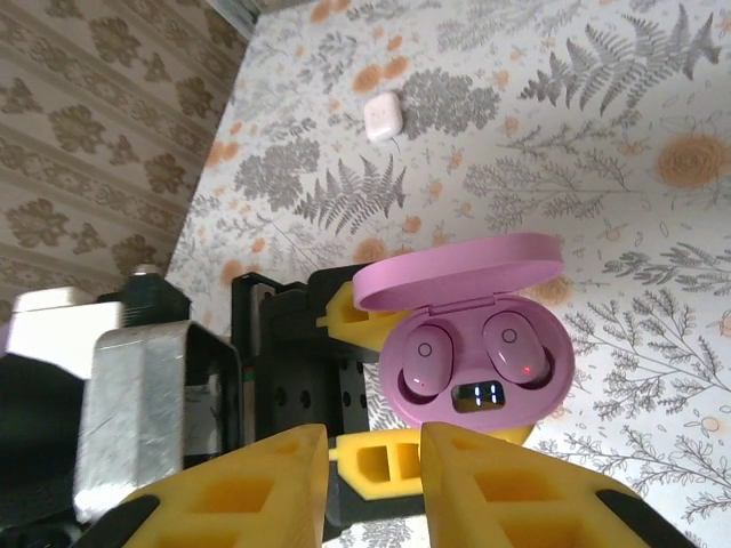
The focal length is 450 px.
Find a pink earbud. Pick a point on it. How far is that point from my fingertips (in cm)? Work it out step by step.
Where the fingertips would meet: pixel (374, 443), depth ≈ 9.3 cm
Pink earbud: pixel (516, 353), depth ≈ 12.8 cm
Forward = object depth - fingertip depth = 12.8 - 9.3 = 3.5 cm
Right of the fingertips ≈ 4.1 cm
Down from the fingertips ≈ -1.3 cm
Straight-line distance = √(forward² + right² + down²) = √(3.5² + 4.1² + (-1.3)²) = 5.5 cm
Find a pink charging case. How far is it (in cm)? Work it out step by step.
Position in the image: (455, 359)
Opposite edges: (380, 354), (560, 321)
Span in pixels = √((560 - 380)² + (354 - 321)²) = 183 px
Real span ≈ 5.6 cm
Distance from the camera = focal length · real span / span in pixels = 450 · 5.6 / 183 = 13.8 cm
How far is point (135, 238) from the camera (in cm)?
70.1
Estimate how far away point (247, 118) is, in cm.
67.5
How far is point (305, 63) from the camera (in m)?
0.64
